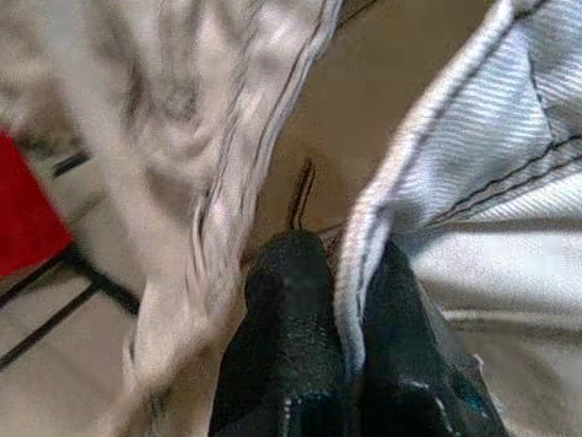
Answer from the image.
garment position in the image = [483, 168]
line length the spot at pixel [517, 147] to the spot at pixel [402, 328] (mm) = 36
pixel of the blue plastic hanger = no blue plastic hanger visible
